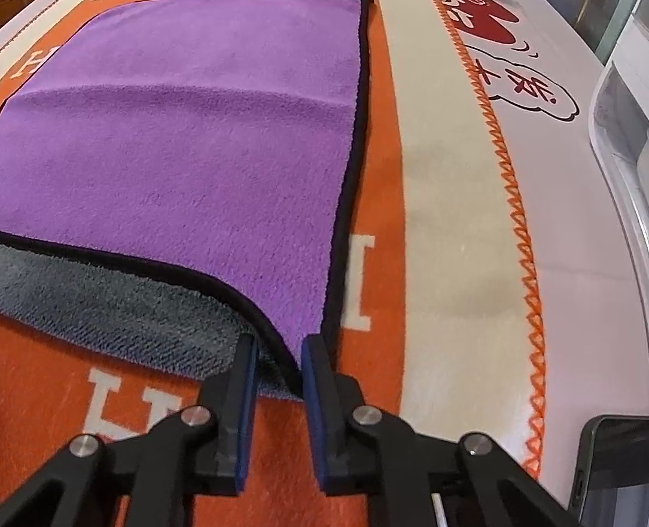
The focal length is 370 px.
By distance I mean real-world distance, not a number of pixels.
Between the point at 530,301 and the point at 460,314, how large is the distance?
0.043 m

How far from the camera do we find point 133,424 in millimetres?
121

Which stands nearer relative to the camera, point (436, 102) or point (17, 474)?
point (17, 474)

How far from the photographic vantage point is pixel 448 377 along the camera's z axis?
5.67 inches

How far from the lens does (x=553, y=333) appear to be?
0.158m

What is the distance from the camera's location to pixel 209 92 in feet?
0.663

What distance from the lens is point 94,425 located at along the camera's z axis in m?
0.118

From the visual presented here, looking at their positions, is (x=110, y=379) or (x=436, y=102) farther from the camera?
(x=436, y=102)

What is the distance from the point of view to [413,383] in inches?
5.58

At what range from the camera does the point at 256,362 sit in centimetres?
11.2

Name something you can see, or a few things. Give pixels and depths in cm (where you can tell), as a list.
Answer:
- orange blanket (49, 442): 11.0 cm
- phone (641, 478)

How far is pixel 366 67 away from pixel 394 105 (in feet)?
0.133

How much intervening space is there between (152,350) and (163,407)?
2.4 cm

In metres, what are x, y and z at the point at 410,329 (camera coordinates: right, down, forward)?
(0.037, 0.028, 0.152)

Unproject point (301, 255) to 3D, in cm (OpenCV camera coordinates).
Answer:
(-1.0, -0.3, 15.9)

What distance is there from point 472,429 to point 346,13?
32.4 centimetres

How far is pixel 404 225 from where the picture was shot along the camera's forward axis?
176mm

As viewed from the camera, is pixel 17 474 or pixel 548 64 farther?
pixel 548 64
